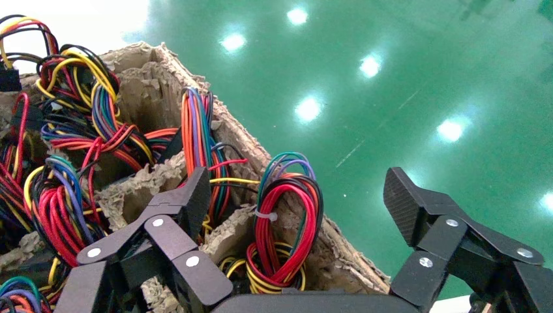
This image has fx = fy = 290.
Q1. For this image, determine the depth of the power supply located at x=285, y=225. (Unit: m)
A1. 0.19 m

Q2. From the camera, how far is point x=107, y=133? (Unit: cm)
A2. 19 cm

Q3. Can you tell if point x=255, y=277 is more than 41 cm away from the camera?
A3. Nope

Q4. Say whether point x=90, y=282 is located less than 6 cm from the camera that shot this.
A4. Nope

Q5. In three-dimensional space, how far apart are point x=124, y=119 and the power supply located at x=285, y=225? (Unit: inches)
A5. 7 in

